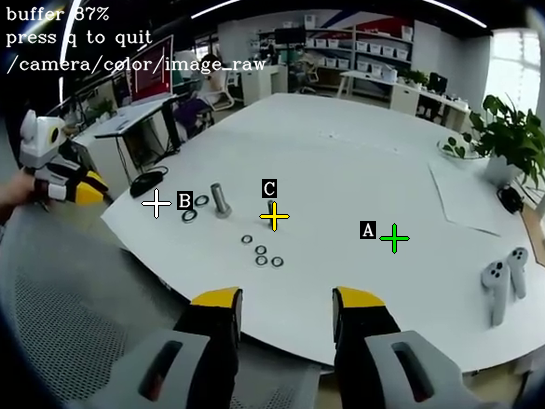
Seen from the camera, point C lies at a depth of 322 mm.
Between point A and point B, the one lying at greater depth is point B.
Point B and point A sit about 512 mm from each other.
